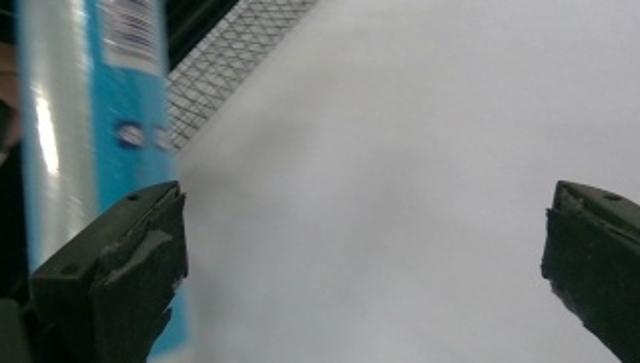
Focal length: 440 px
Could you estimate how far the surface at (410, 81) is from the camera?
A: 131 mm
B: 309 mm
C: 201 mm
D: 85 mm
B

which one closer to camera, the surface at (480, 17) or the surface at (291, 295)?
A: the surface at (291, 295)
B: the surface at (480, 17)
A

Is the surface at (558, 333) nearer to the point the photo was taken from than the surface at (205, 55)?
A: Yes
B: No
A

How far back from the lens is the surface at (388, 339)?
A: 208 mm
B: 76 mm
C: 126 mm
A

what depth is the surface at (151, 205) at
A: 39 mm
B: 84 mm
B

